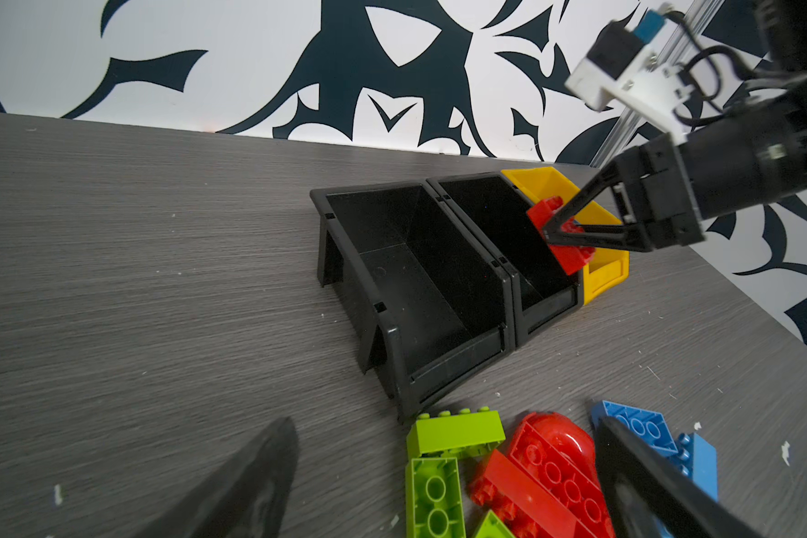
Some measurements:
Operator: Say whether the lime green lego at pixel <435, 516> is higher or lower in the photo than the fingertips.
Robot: lower
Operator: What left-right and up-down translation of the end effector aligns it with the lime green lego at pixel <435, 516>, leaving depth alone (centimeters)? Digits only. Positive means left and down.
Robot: [0.3, 12.5]
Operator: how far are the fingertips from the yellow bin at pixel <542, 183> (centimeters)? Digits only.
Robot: 43.6
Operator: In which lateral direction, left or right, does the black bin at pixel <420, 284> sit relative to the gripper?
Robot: left
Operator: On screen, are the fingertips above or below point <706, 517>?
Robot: above
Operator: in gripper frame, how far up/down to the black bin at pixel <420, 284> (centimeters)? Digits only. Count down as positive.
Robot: 8.1
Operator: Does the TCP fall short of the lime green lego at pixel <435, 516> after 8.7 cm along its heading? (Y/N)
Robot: N
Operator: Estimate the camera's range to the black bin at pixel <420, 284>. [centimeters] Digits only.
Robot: 33.1
